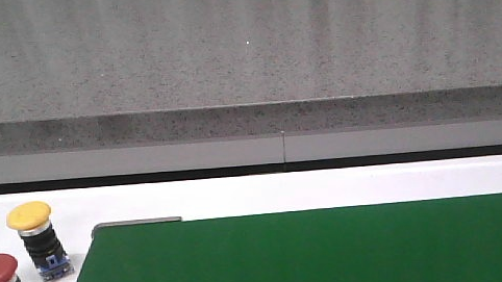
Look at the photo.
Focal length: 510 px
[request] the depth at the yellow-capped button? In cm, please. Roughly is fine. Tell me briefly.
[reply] Roughly 46 cm from the viewpoint.
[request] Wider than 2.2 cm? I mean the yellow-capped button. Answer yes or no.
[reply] Yes
